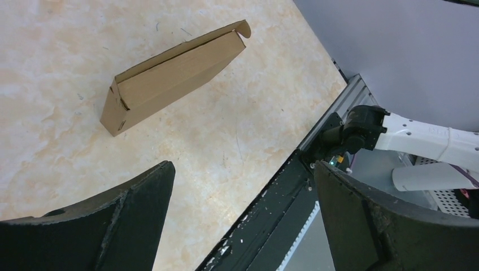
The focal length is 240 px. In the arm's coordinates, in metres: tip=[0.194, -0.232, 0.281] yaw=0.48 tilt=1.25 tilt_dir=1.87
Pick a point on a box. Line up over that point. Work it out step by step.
Box: at (165, 77)
Going straight down, the gripper lands at: (157, 197)
Gap right in the picture ≈ -0.032 m, ignoring height (the point only appears right of the landing spot because of the viewpoint)
Gap up in the picture ≈ 0.124 m
Picture right, in the arm's axes = (cos(yaw), sin(yaw)) = (cos(0.48), sin(0.48)) = (0.887, 0.462)
Picture up, in the arm's axes = (-sin(yaw), cos(yaw)) = (-0.462, 0.887)
Move = gap right × picture right + gap up × picture up = -0.032 × (0.887, 0.462) + 0.124 × (-0.462, 0.887) = (-0.086, 0.095) m
New position = tip + move = (0.194, -0.232) + (-0.086, 0.095) = (0.108, -0.137) m
Distance to move = √((-0.086)² + 0.095²) = 0.128 m
Lined up already (within 0.02 m)? 0.128 ≥ 0.02, so no
